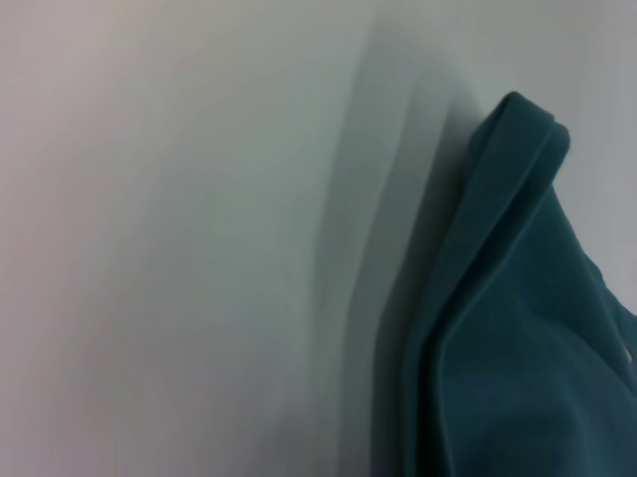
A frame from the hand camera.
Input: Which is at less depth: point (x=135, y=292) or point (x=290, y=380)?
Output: point (x=135, y=292)
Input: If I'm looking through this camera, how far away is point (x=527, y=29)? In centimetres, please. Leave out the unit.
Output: 37.3
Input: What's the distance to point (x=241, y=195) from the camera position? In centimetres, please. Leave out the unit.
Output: 17.1
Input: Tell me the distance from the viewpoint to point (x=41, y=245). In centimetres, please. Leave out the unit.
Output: 12.5
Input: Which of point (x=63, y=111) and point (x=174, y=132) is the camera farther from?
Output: point (x=174, y=132)
